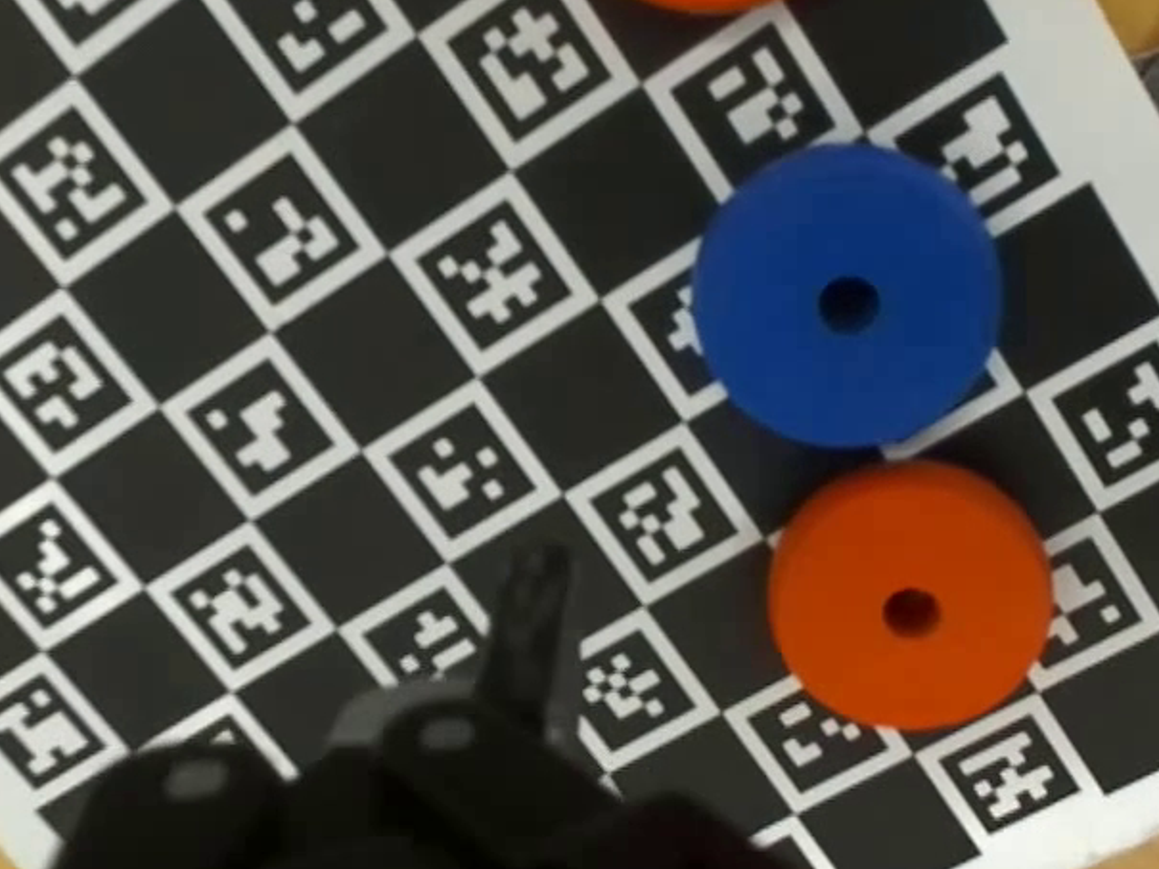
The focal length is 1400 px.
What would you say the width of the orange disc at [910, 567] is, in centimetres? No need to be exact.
That'd be about 4 cm.
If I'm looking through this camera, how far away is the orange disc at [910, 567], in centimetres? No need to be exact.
About 18 cm from the camera.
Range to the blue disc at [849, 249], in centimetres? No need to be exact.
It's roughly 17 cm from the lens.
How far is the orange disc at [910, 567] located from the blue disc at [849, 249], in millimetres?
Around 42 mm, point to point.
